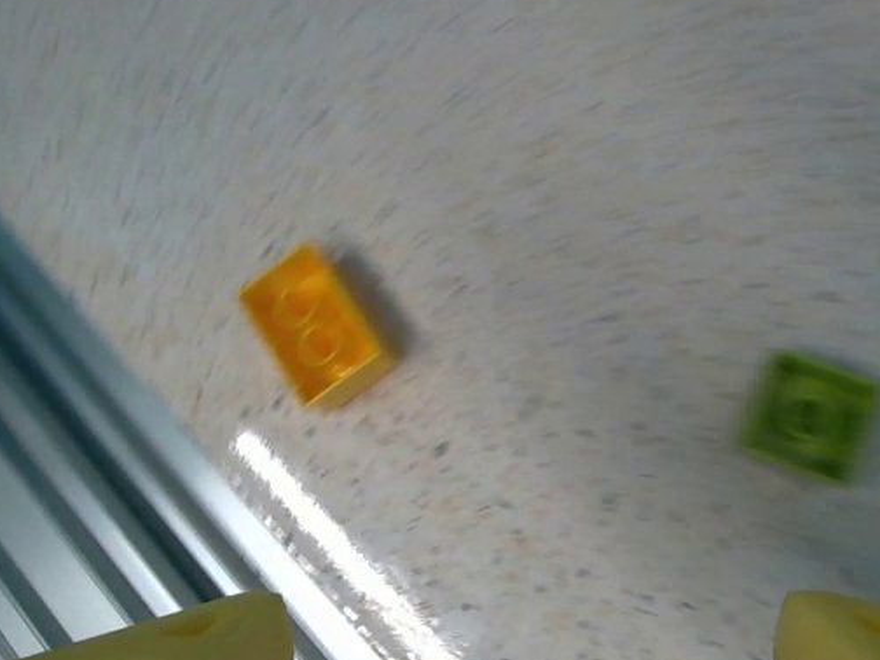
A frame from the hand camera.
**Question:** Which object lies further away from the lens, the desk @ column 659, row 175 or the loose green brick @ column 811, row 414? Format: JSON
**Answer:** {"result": "desk"}

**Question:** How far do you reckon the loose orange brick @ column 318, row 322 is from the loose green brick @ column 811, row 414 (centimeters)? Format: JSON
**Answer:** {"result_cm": 15.5}

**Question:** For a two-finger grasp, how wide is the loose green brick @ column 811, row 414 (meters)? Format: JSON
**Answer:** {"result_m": 0.033}

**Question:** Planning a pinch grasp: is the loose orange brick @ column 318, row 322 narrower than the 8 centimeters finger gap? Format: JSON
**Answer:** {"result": true}

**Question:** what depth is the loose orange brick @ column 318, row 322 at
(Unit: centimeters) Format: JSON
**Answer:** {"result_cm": 22.3}

